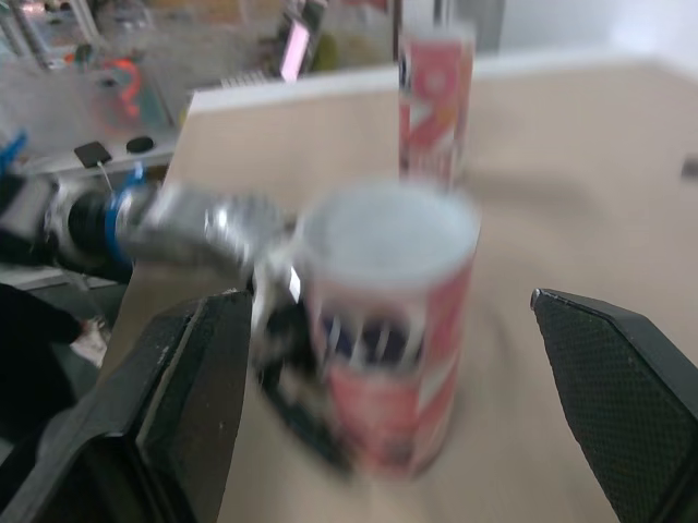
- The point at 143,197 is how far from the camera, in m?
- 0.321 m
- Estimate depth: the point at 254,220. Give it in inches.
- 12.0 in
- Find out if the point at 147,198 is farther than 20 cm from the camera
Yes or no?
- yes
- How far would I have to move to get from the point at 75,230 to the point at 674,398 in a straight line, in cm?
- 36.9 cm
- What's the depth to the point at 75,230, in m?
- 0.323 m
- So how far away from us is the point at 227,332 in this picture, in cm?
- 8.1 cm
